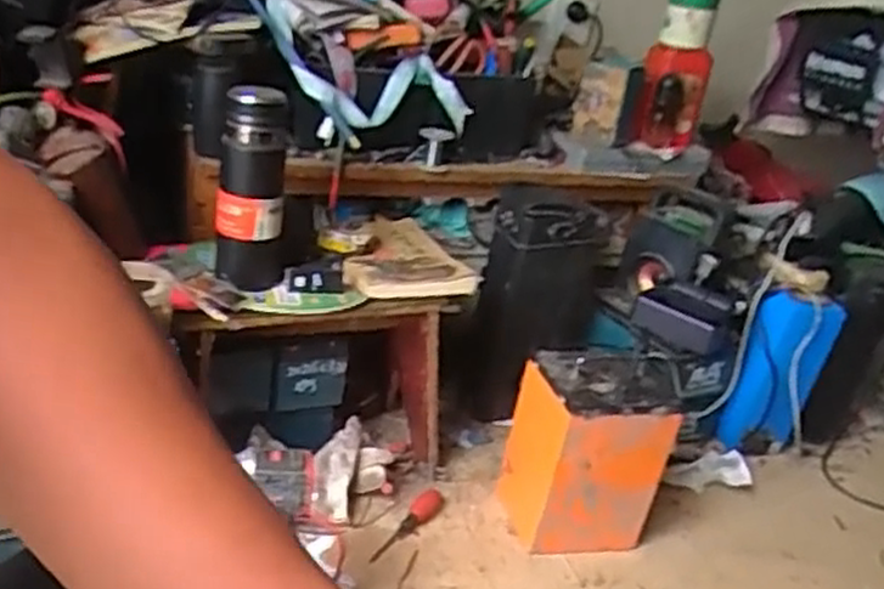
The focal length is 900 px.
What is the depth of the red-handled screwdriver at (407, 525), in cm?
120.3
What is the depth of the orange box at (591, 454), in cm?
119.4
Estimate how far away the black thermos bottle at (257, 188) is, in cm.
108.4
